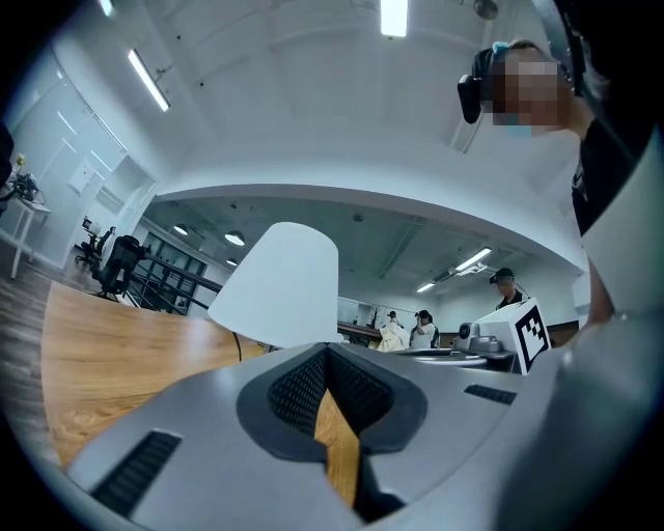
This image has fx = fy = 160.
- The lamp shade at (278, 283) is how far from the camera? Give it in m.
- approx. 0.17 metres
